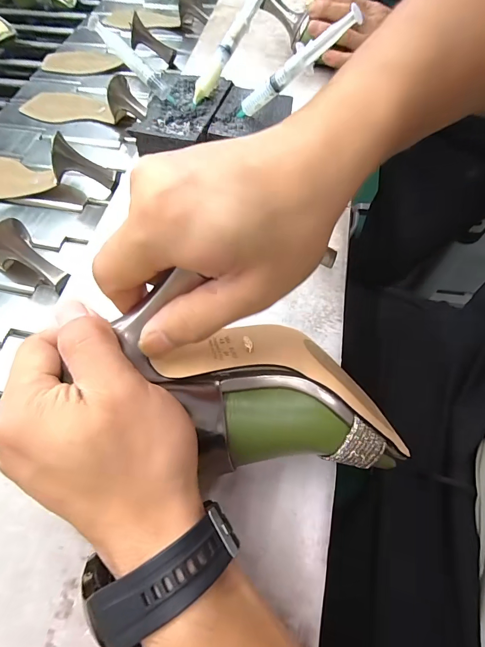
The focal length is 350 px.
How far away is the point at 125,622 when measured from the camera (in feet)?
0.45

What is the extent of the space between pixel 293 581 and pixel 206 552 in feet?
0.32

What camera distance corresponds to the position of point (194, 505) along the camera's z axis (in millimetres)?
158

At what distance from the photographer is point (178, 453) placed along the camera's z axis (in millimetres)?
157

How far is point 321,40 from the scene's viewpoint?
30.2 cm

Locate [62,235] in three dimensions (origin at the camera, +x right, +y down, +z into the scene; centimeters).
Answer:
(-22.0, -10.7, 42.6)

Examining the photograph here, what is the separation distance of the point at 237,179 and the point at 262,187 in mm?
11

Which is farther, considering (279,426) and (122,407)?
(279,426)

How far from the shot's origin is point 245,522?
22.9 cm

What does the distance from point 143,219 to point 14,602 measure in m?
0.24

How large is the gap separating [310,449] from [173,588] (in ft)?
0.33

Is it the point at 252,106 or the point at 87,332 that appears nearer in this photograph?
the point at 87,332

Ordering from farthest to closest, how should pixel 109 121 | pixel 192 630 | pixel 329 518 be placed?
pixel 109 121 > pixel 329 518 > pixel 192 630

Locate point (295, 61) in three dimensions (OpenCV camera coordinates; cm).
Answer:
(4.9, -24.0, 32.0)

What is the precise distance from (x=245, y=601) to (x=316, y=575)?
8.1cm

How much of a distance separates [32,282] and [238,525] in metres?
0.33

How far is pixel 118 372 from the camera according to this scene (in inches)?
6.21

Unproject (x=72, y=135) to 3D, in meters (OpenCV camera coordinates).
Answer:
(-0.253, -0.279, 0.518)

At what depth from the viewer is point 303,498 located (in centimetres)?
23.7

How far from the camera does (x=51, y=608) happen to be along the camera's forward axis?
20.6cm

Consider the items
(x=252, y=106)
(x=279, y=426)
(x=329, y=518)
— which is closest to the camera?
(x=279, y=426)

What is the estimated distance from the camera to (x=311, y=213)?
15.7 cm

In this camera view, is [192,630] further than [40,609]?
No
